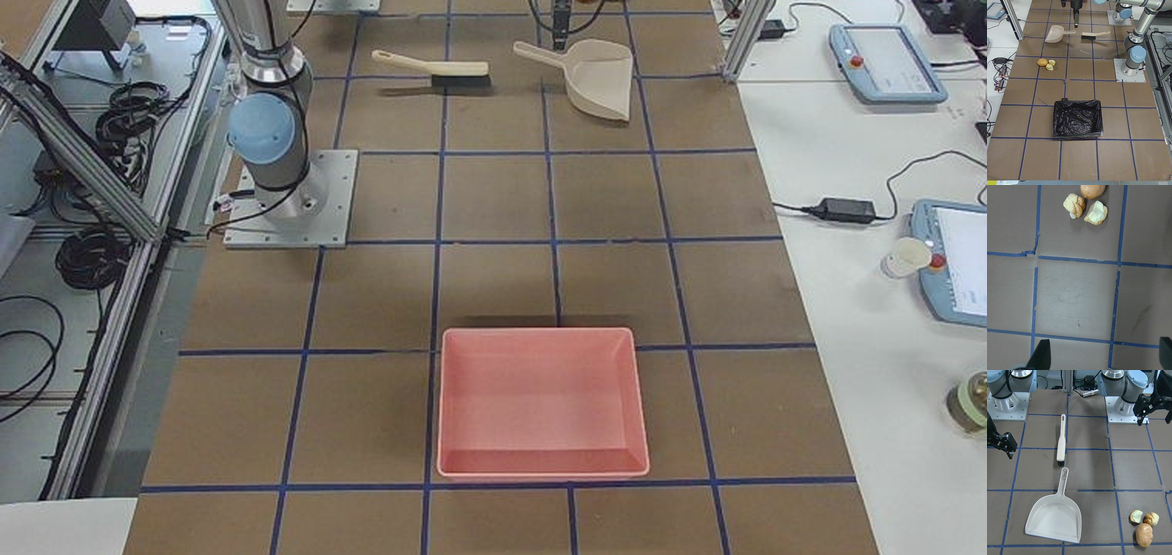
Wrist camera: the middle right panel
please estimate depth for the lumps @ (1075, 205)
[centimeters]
46 centimeters
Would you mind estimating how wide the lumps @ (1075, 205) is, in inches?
2 inches
